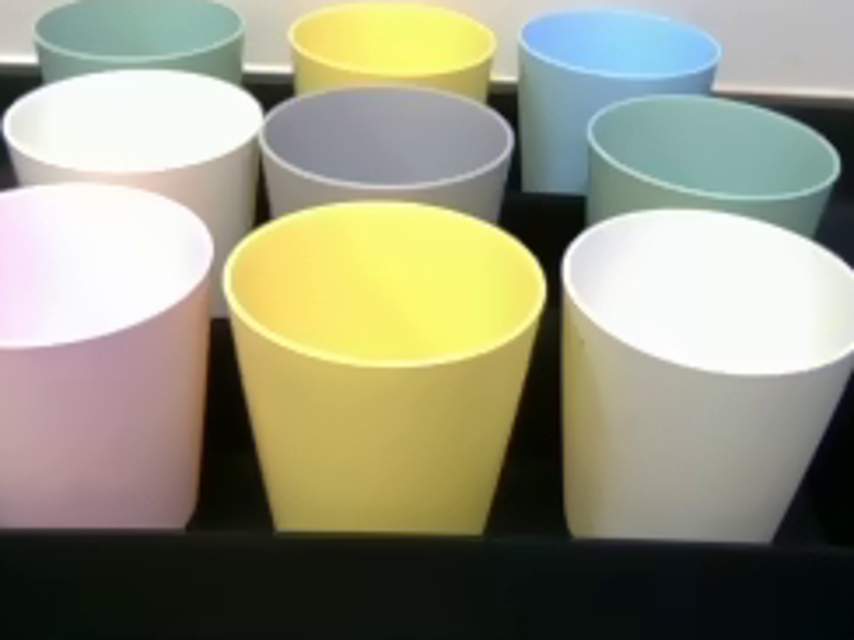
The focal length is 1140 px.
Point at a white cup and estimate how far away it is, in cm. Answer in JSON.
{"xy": [715, 372], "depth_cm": 23.6}
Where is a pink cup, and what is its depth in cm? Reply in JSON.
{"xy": [47, 354], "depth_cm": 24.1}
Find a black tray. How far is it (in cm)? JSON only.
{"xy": [407, 578], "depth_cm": 26.3}
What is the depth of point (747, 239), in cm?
29.1
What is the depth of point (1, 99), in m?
0.477
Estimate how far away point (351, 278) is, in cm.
29.1
